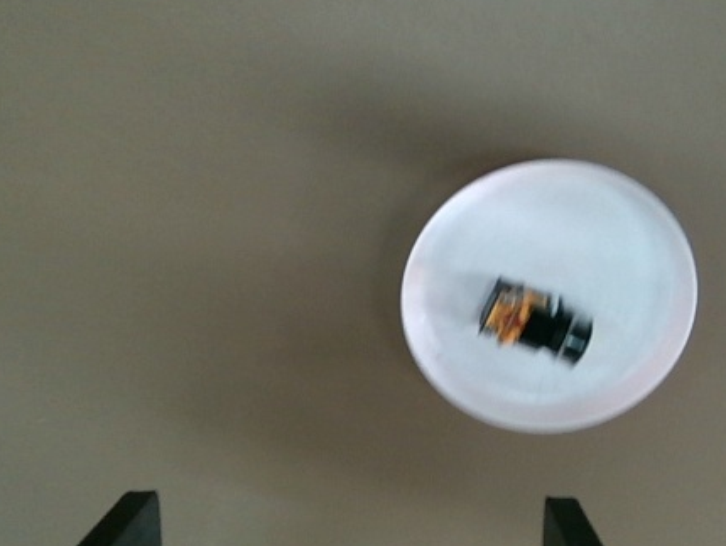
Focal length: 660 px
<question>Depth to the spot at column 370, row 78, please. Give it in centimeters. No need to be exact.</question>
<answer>40 centimeters</answer>
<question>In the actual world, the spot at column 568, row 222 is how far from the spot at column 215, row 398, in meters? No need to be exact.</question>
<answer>0.28 meters</answer>
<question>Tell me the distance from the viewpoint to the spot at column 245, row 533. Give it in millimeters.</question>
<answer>537 millimeters</answer>
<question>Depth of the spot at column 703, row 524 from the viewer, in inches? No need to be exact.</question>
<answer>18 inches</answer>
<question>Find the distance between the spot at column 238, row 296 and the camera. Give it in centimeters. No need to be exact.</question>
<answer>46 centimeters</answer>
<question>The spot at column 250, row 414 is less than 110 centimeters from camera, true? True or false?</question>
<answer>True</answer>
